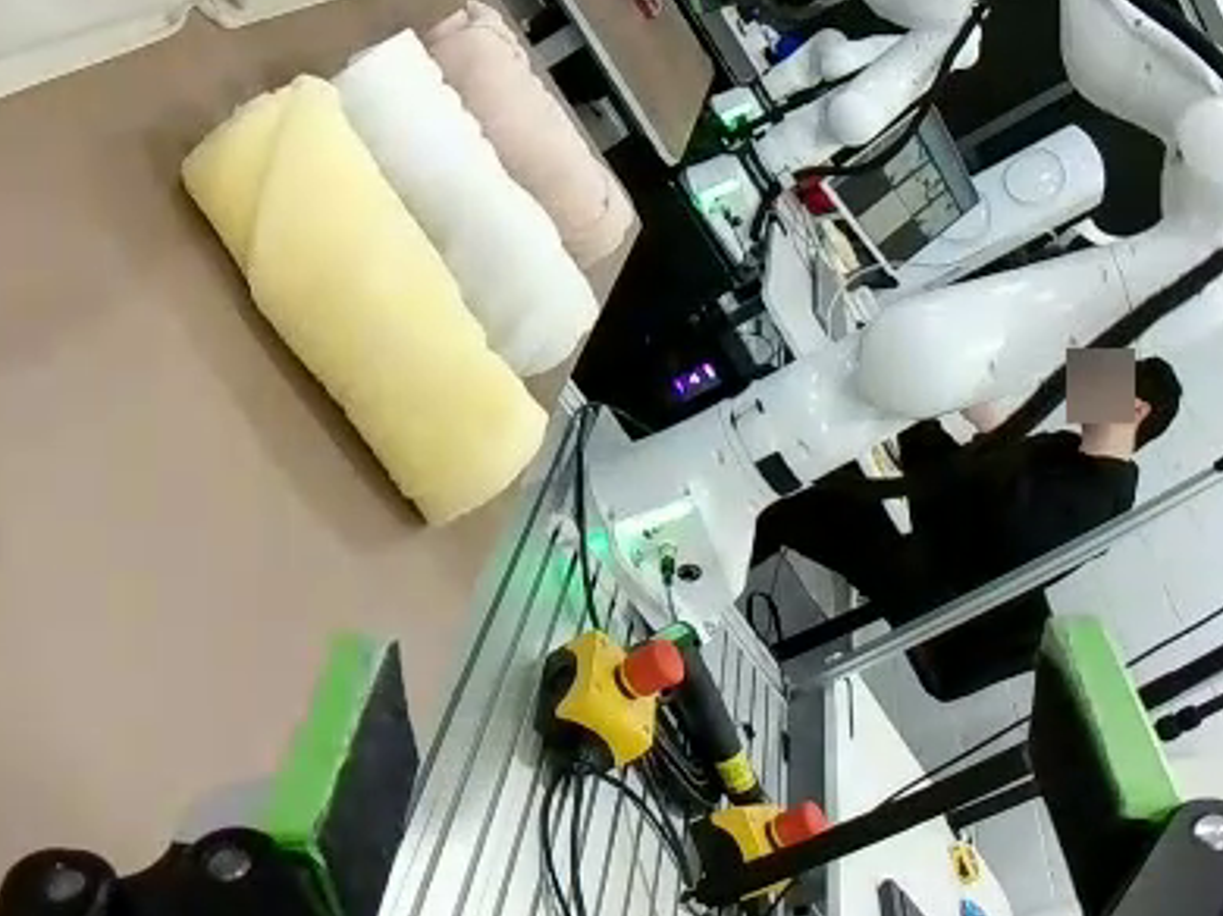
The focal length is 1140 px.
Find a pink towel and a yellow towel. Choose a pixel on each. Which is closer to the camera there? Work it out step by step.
Pink towel: at (481, 54), depth ≈ 79.5 cm
Yellow towel: at (355, 290), depth ≈ 48.8 cm
Compare the depths: 48.8 < 79.5
Closer to the camera: yellow towel
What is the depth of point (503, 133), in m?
0.812
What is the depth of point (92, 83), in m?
0.457
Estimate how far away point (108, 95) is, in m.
0.466
